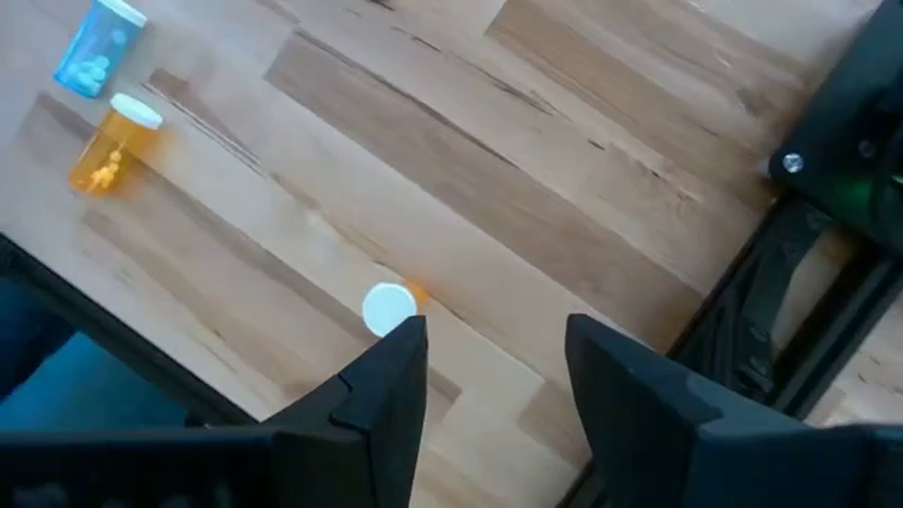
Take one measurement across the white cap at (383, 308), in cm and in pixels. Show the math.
Real size ≈ 2.7 cm
Opposite edges: (365, 321), (409, 290)
Size in the image = √((409 - 365)² + (321 - 290)²) = 54 px
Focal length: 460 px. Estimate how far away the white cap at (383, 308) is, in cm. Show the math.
Distance from the camera = focal length · real size / size in the image = 460 · 2.7 / 54 = 23.0 cm
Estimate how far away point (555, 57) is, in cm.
28.0
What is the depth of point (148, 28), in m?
0.292
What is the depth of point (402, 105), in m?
0.285
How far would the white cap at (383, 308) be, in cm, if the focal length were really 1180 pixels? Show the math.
Distance from the camera = focal length · real size / size in the image = 1180 · 2.7 / 54 = 59.0 cm
